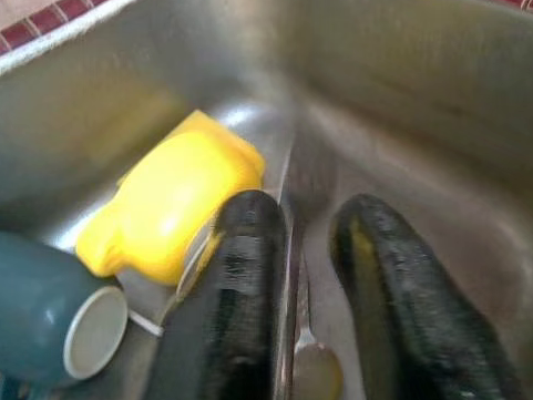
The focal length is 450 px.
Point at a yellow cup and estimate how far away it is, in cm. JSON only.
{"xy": [167, 200], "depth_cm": 25.5}
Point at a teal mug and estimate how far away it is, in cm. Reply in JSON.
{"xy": [12, 309], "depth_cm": 25.4}
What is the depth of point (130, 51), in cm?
31.0
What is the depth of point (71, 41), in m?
0.279
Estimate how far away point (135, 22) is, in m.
0.301
